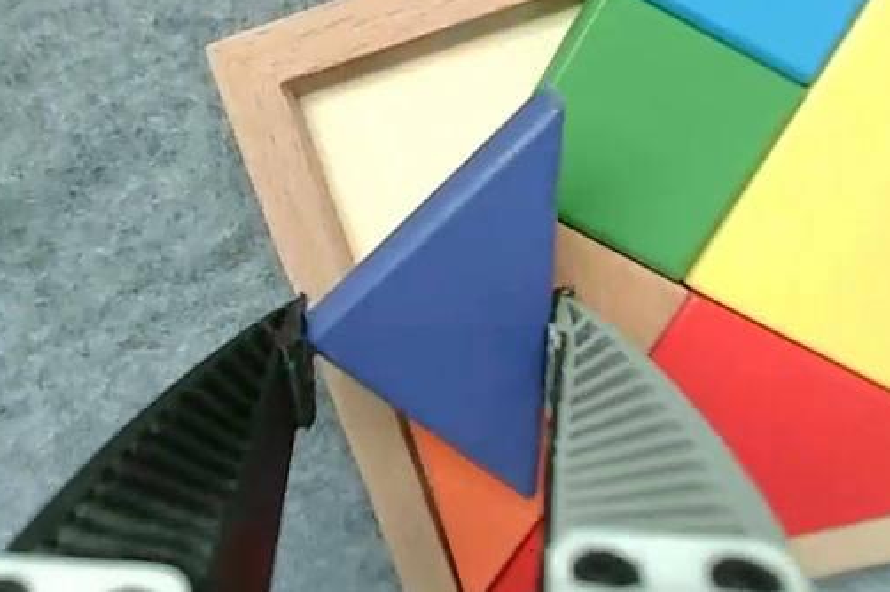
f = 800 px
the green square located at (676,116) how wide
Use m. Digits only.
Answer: 0.035
